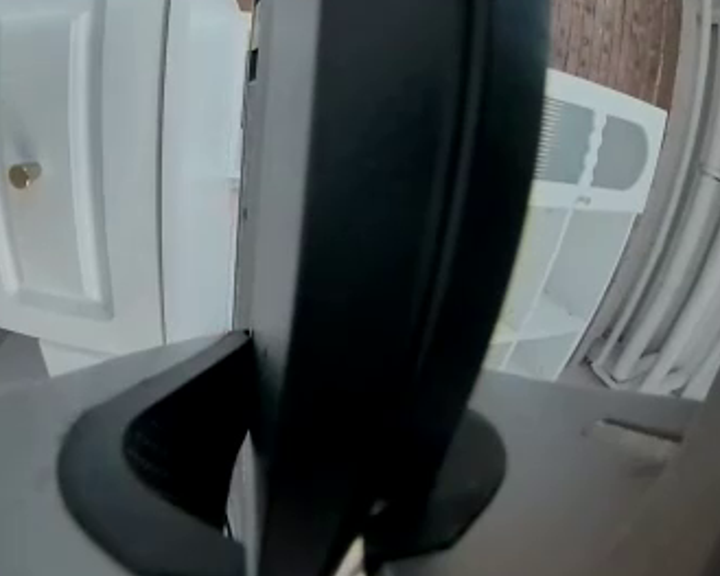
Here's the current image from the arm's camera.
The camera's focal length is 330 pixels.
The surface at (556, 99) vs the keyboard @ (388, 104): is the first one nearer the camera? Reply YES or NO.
NO
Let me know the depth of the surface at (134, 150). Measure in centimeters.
Somewhere near 18.8 cm.
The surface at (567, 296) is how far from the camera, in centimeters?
It's 116.8 cm away.
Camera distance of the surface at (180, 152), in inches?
It's roughly 8.1 in from the lens.
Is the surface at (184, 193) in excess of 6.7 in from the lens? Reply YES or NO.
YES
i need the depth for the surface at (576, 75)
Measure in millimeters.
I'd say 929 mm.
